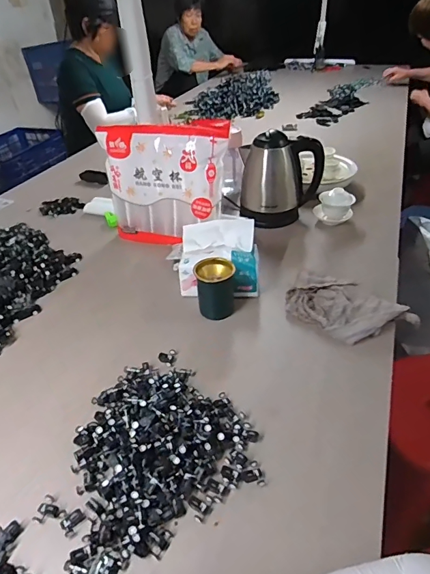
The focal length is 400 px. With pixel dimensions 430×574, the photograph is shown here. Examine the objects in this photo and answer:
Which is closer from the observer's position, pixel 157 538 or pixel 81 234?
pixel 157 538

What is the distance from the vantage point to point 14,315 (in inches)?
31.51

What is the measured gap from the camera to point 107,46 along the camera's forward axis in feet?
5.42

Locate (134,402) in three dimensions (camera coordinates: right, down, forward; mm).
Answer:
(-121, 172, 598)

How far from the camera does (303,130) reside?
1.66 metres

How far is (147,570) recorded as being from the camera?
453 millimetres

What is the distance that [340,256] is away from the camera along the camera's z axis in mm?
902

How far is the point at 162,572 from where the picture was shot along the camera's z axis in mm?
453

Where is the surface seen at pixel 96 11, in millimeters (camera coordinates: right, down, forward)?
(-467, -1086, 1573)

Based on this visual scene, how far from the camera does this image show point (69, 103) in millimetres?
1788

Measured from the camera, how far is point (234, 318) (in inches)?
30.97

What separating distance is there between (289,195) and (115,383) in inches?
25.67

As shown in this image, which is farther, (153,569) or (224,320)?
(224,320)

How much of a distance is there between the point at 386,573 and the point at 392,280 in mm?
561

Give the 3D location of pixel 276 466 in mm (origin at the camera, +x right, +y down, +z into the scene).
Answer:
(83, 242, 538)

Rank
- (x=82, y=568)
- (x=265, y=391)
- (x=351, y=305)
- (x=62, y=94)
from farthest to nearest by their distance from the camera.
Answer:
(x=62, y=94), (x=351, y=305), (x=265, y=391), (x=82, y=568)

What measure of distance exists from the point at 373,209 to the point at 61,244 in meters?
0.82

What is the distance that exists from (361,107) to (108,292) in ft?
5.09

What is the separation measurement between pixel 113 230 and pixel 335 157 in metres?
0.69

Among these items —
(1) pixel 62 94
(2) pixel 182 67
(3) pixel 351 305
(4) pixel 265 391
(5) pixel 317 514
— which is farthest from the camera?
(2) pixel 182 67

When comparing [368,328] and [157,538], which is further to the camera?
[368,328]

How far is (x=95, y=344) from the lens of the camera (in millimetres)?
752

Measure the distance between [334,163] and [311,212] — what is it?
0.657 feet
